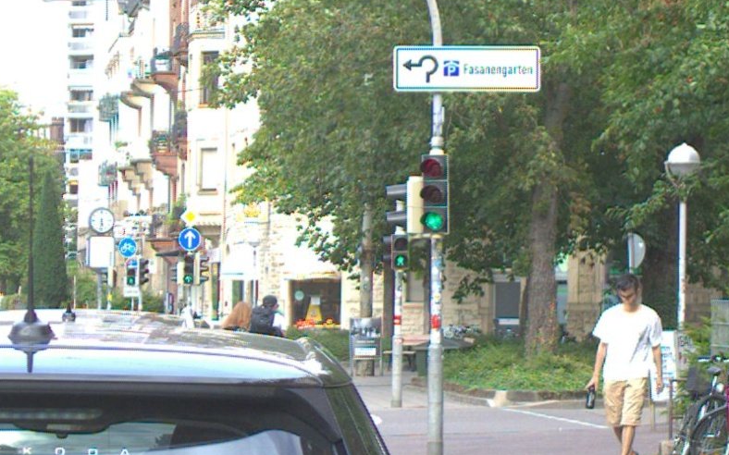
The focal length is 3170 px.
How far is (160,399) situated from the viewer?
488 cm

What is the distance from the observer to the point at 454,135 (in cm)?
5306

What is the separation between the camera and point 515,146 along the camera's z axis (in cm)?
5414

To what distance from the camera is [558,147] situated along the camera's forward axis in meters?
52.9

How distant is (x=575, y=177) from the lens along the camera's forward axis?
179ft

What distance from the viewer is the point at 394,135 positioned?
5270 centimetres

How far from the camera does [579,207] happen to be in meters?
54.7

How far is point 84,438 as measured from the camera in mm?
5031

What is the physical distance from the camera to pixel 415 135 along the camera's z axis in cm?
5482
